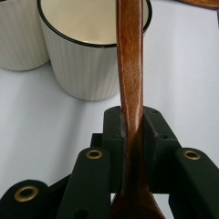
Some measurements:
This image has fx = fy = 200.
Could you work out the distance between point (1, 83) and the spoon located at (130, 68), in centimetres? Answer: 18.2 cm
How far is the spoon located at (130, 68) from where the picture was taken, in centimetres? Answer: 9.3 cm
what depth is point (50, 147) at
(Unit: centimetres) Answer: 20.1 cm
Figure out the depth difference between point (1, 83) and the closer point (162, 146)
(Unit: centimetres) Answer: 14.5 cm
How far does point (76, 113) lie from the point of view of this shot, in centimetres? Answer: 21.8 cm
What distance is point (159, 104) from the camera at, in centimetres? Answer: 23.5 cm
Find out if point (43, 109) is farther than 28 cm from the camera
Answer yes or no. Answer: no
